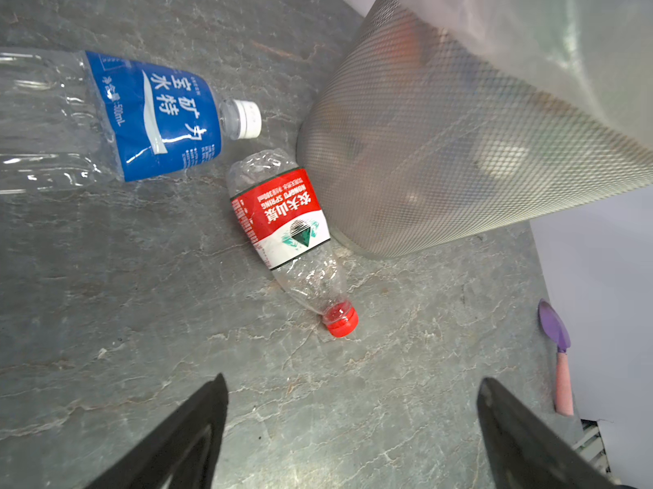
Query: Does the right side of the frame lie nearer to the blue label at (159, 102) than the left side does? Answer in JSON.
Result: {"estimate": "no"}
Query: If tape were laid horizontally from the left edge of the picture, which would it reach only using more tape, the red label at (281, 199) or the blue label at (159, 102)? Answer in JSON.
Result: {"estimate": "the red label"}
